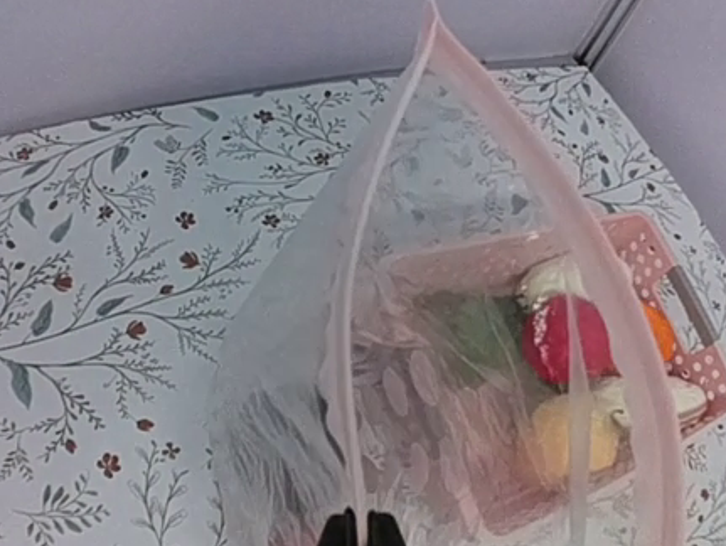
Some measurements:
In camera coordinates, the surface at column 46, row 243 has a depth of 17 inches.
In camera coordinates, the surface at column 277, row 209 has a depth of 20 inches.
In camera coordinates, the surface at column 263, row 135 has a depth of 21 inches.
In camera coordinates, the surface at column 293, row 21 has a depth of 21 inches.
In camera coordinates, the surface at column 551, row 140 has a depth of 26 inches.
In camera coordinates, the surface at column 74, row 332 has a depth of 16 inches.
